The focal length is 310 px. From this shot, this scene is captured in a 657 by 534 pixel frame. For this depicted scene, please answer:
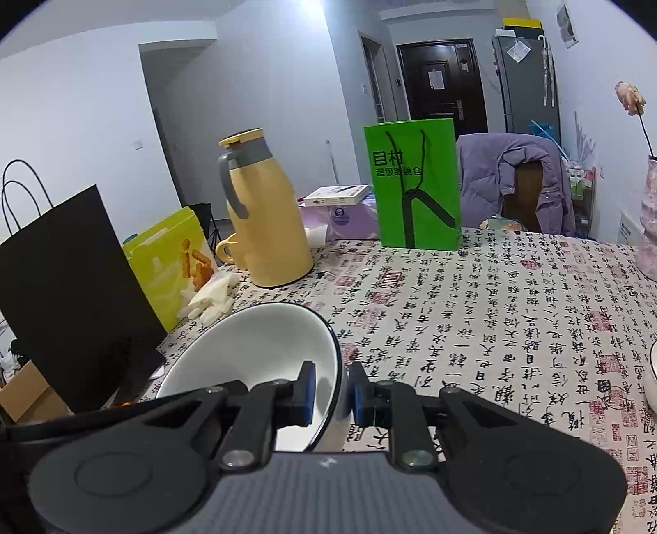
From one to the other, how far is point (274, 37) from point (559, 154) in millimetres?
2843

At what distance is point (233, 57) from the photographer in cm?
248.4

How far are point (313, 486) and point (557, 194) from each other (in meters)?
1.270

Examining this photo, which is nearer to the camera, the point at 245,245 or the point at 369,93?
the point at 245,245

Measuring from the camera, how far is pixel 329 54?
2.159m

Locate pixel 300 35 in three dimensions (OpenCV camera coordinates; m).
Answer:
(-0.276, -2.506, 2.109)

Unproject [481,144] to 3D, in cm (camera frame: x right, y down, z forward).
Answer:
(61.9, -61.9, 101.5)

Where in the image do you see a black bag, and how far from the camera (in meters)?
[70,296], 0.363 meters

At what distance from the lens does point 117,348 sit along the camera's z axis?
451 millimetres

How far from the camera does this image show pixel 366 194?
0.724m

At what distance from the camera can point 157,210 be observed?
2408 mm

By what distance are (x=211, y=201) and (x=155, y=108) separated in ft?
5.815

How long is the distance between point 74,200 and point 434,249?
2.321 feet

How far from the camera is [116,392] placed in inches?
17.33

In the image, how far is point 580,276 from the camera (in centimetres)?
43.7

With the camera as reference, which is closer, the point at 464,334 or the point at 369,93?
the point at 464,334

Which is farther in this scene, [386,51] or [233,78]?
[386,51]

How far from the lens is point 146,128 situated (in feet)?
6.915
